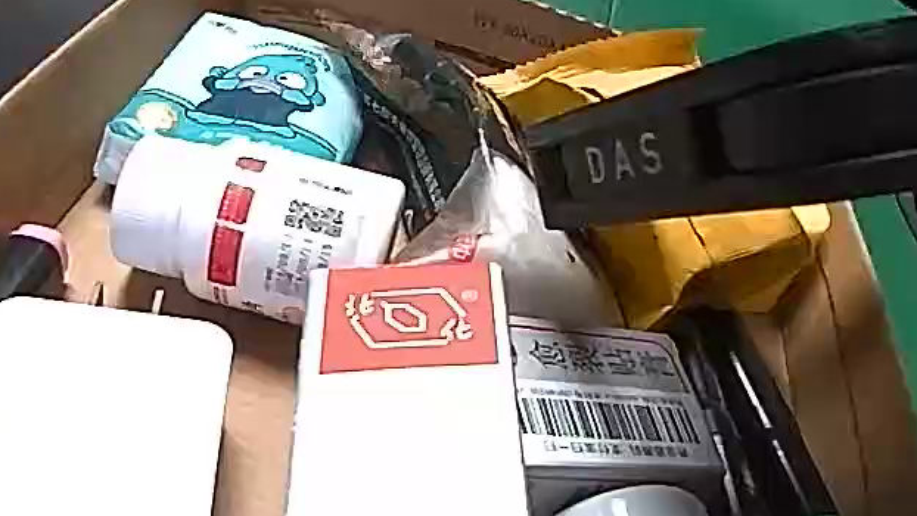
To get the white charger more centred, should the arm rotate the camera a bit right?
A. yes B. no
B.
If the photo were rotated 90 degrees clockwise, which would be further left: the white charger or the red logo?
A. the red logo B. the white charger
B.
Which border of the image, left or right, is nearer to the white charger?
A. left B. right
A.
